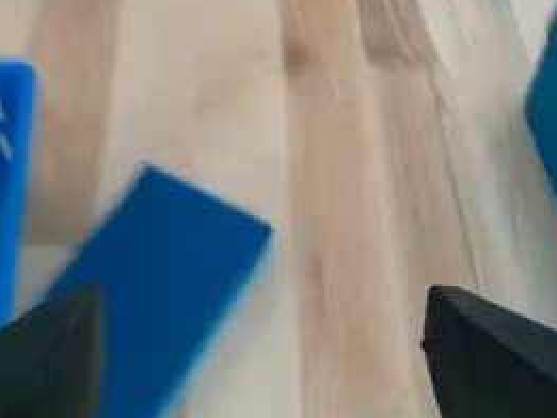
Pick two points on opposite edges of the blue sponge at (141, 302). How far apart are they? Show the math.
Actual size ≈ 6.4 cm
Endpoints: (72, 260), (207, 342)
Size in pixels = √((207 - 72)² + (342 - 260)²) = 158 px
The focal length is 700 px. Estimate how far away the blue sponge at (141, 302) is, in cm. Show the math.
Depth = focal length × actual size / size in pixels = 700 × 6.4 / 158 = 28.4 cm
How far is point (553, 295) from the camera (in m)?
0.29
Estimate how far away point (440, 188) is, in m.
0.32
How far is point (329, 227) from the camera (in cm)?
30.7
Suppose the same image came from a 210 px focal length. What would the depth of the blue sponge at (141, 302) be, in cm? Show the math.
Depth = focal length × actual size / size in pixels = 210 × 6.4 / 158 = 8.5 cm
